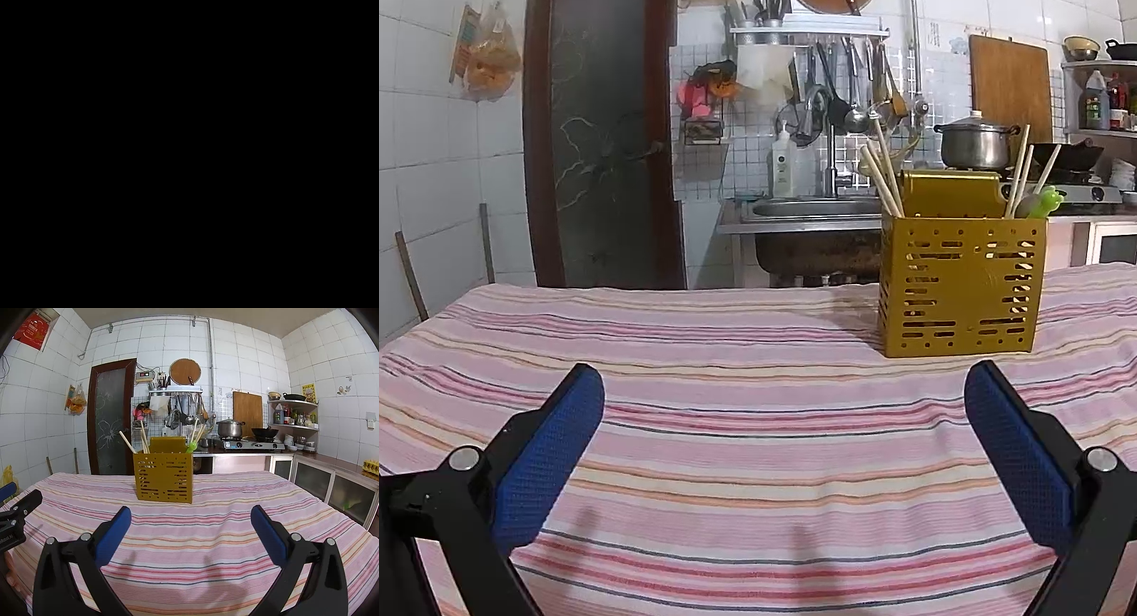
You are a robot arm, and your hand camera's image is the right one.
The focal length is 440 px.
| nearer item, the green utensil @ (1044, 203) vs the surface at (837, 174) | The green utensil @ (1044, 203). |
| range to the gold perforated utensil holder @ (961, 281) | 0.36 metres. |
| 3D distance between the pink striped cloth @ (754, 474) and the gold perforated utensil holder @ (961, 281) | 0.24 metres. |
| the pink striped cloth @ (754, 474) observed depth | 0.25 metres. |
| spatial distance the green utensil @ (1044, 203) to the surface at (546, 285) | 1.83 metres. |
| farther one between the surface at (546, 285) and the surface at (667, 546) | The surface at (546, 285). |
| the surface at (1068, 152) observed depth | 1.19 metres. |
